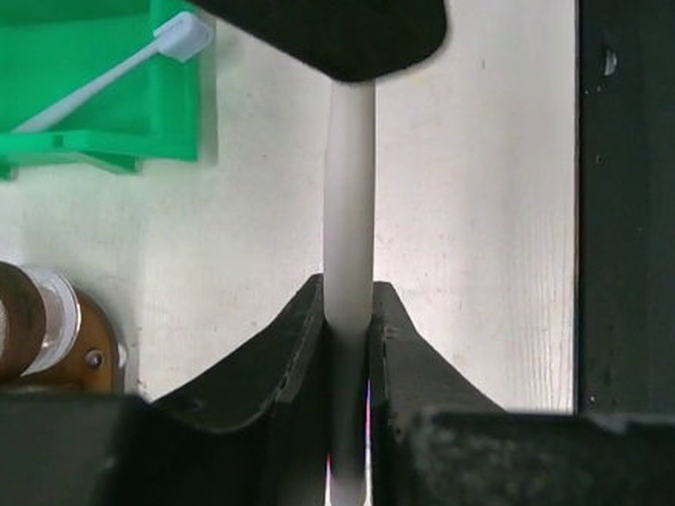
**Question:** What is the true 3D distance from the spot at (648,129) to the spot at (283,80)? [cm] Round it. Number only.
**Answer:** 23

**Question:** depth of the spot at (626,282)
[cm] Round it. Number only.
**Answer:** 35

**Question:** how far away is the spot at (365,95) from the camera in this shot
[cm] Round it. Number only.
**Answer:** 10

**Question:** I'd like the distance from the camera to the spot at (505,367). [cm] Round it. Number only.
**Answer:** 36

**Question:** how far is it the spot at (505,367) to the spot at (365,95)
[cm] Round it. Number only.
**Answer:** 29

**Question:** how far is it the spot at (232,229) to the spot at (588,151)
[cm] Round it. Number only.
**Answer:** 23

